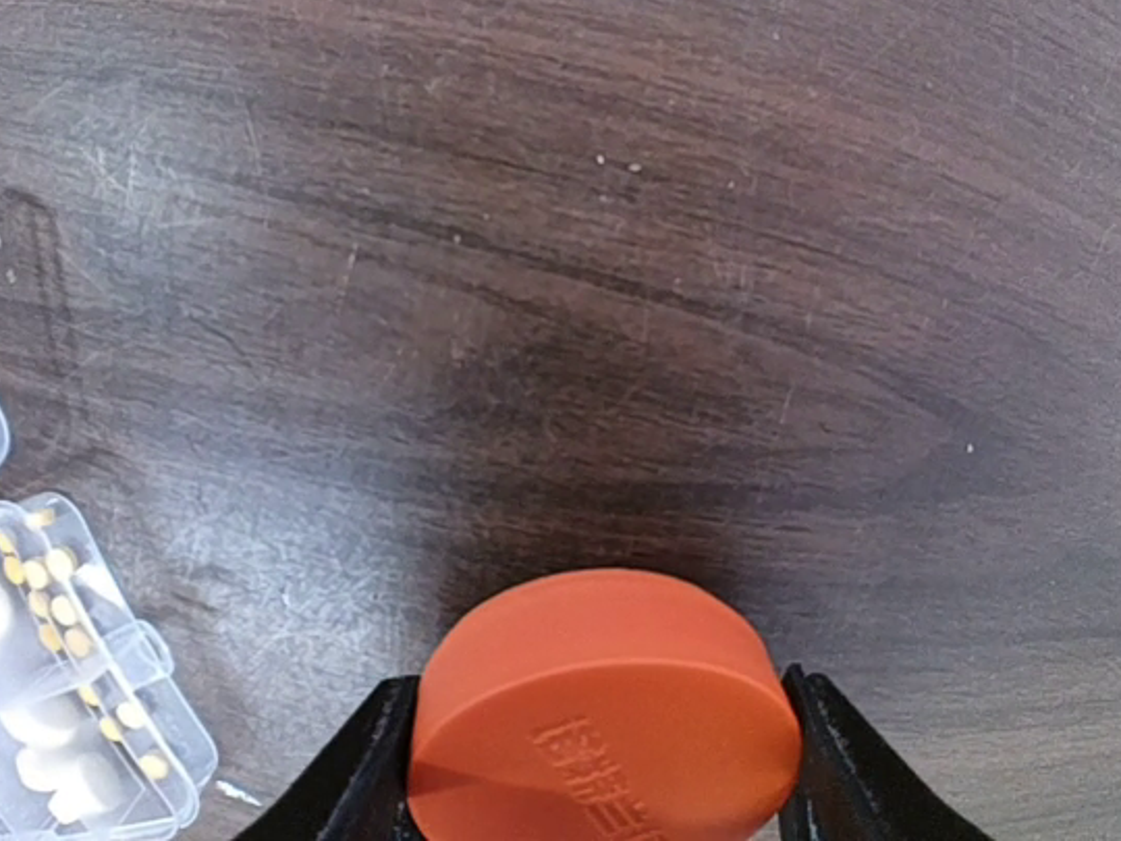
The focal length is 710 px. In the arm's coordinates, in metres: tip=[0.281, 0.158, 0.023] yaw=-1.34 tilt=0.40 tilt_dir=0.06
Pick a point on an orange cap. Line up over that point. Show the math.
Orange cap: at (598, 704)
Where the gripper would land: (605, 715)
Error right in the image ≈ -0.002 m
Error up in the image ≈ 0.015 m
Image right, in the arm's axes = (cos(yaw), sin(yaw)) = (cos(-1.34), sin(-1.34)) = (0.229, -0.973)
Image up, in the arm's axes = (-sin(yaw), cos(yaw)) = (0.973, 0.229)
Move = error right × image right + error up × image up = -0.002 × (0.229, -0.973) + 0.015 × (0.973, 0.229) = (0.014, 0.005) m
Goal = tip + move = (0.281, 0.158) + (0.014, 0.005) = (0.295, 0.163) m
Distance to move = √(0.014² + 0.005²) = 0.015 m
Lined up before the move (within 0.02 m)? 0.015 < 0.02, so yes
